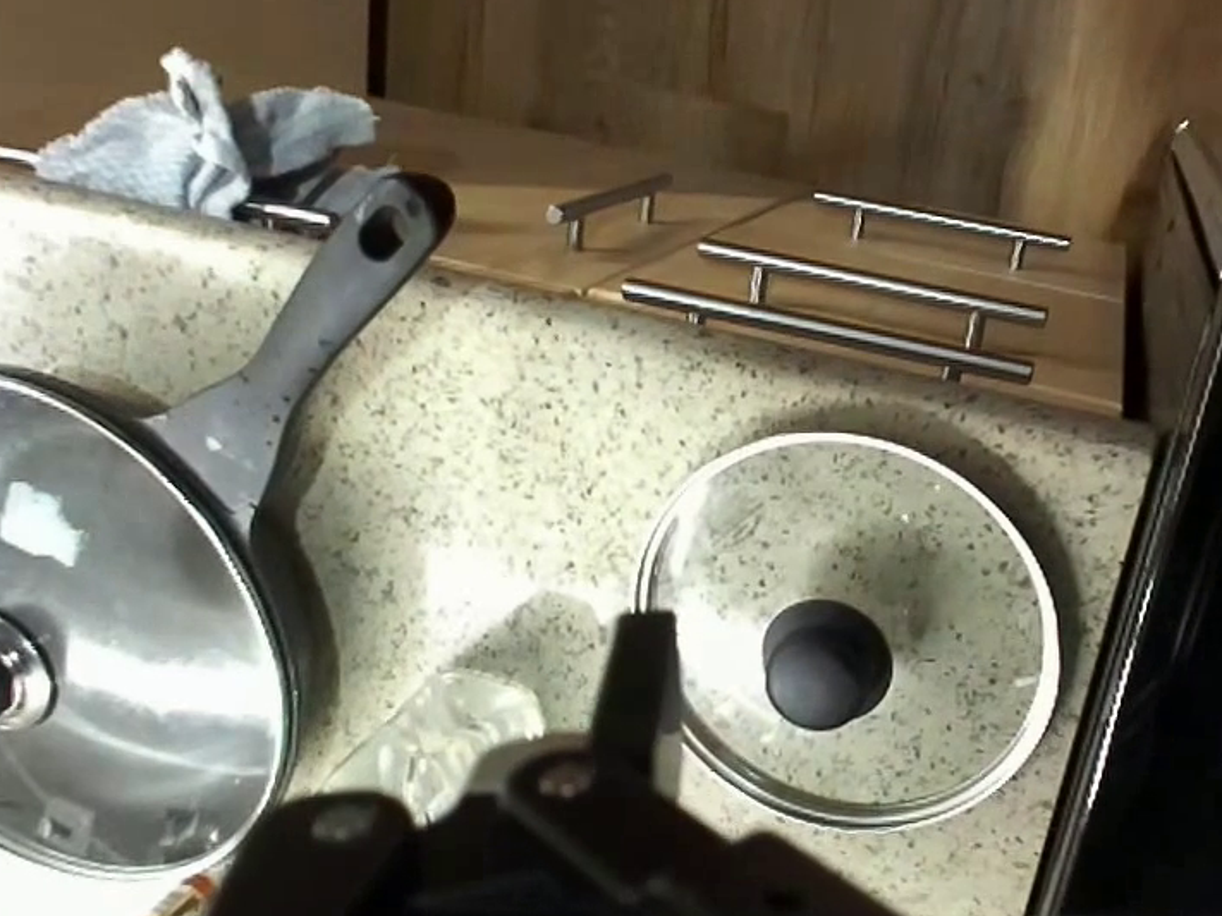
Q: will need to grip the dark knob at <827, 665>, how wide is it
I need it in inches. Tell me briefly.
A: Edge to edge, the dark knob at <827, 665> spans 2.1in.
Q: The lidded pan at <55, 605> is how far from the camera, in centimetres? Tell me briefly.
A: Along the camera's viewing axis, the lidded pan at <55, 605> is 57.1cm out.
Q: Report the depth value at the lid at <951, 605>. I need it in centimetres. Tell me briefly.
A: Looking through the camera, the lid at <951, 605> is about 54.2cm away.
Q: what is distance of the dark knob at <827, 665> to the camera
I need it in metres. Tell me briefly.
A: The z-distance from the camera to the dark knob at <827, 665> is 0.505m.
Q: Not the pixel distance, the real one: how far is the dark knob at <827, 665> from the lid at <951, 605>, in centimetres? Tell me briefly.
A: The real-world distance between the dark knob at <827, 665> and the lid at <951, 605> is approximately 7.0cm.
